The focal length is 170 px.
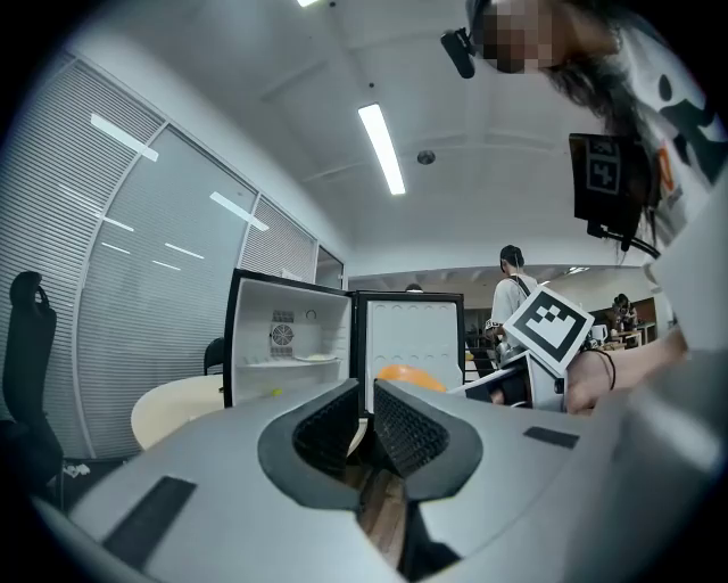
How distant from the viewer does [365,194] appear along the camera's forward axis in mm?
2887

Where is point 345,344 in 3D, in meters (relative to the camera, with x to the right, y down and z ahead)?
(-0.076, 0.190, 0.611)

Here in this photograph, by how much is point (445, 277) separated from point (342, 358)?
2.931 meters

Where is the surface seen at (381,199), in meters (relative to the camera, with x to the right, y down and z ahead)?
(0.293, -1.744, 2.982)

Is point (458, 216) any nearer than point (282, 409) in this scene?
No

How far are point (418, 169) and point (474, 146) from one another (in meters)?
0.925

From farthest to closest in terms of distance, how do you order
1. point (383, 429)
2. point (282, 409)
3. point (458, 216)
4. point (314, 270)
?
1. point (458, 216)
2. point (314, 270)
3. point (383, 429)
4. point (282, 409)

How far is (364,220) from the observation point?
3351mm

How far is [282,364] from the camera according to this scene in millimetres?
472

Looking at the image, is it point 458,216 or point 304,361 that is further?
point 458,216

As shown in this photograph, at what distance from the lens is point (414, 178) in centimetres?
249.7

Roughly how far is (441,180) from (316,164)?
208.6 cm

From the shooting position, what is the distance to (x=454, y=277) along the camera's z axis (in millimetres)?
3008

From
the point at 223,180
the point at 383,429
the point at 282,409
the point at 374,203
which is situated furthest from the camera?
the point at 374,203

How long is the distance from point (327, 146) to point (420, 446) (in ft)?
9.964

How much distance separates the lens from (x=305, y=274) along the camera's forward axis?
7.232ft

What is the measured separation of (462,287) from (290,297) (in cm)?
357.1

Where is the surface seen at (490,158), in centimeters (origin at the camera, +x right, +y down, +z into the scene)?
(189.5, -203.7, 186.7)

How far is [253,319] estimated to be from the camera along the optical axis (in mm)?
572

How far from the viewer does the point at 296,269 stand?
2.053 m

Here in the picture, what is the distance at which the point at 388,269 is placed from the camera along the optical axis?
2.992m

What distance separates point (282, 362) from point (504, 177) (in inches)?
147.90

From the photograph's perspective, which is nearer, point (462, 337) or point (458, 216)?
point (462, 337)
